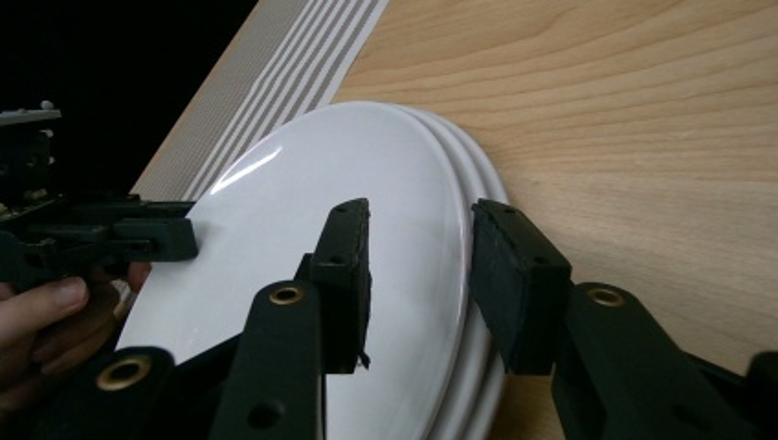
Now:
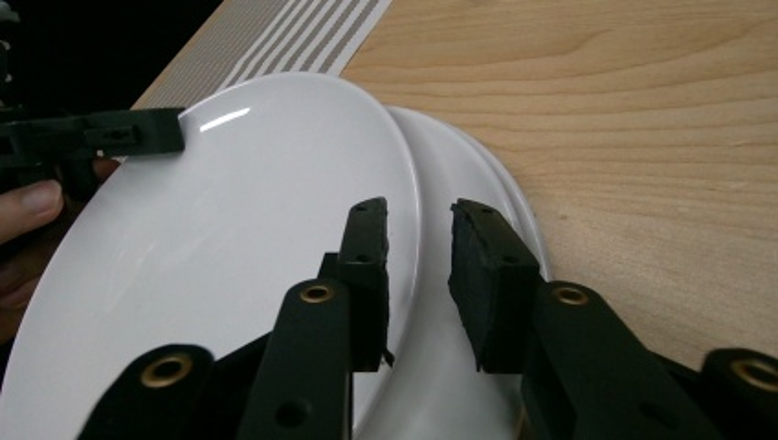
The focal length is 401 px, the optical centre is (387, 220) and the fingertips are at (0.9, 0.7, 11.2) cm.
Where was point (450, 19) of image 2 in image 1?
[436, 17]
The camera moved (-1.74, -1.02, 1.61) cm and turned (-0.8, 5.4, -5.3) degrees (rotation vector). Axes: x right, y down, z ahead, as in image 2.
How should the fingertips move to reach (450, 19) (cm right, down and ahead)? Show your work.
Match in image 1: (436, 17)
Lens distortion: small
Corrected for the turn = (436, 17) rotated by (0.8, -5.4, 5.3) degrees = (417, 15)
Parallax in x = 417 - 450 = -33 px
Pixels from centre = 417 - 387 = 30 px
Depth = (focal length · move right - pixels from centre · move ahead) / parallax = (401 · (-1.74) - 30 · 1.61) / (-33) = (-697.74 - 48.3) / (-33) = -746.04 / (-33) = 22.6 cm
Right of the camera = (x - centre x) · depth / focal length = (450 - 387) · 22.6 / 401 = 3.6 cm
Down from the camera = (y - centre y) · depth / focal length = (19 - 220) · 22.6 / 401 = -11.3 cm
Offset = (right, down, depth) - fingertips = (3.6, -11.3, 22.6) - (0.9, 0.7, 11.2) = (2.7, -12.0, 11.4) cm
Between the fingers? no
